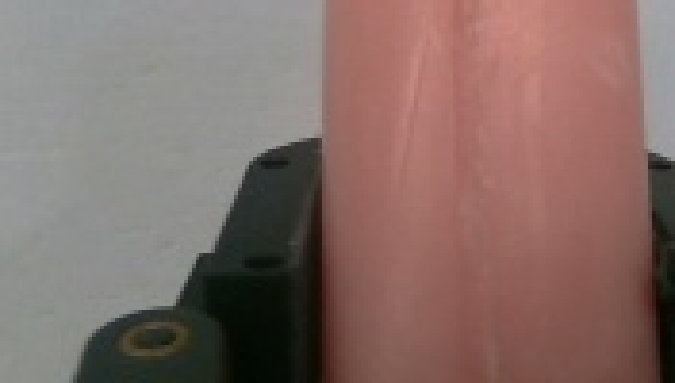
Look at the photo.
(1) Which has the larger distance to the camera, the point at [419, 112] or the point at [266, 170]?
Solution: My answer is the point at [266, 170].
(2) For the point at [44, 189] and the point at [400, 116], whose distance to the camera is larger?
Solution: I think the point at [44, 189].
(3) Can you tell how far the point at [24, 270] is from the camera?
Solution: Maybe 0.121 meters.
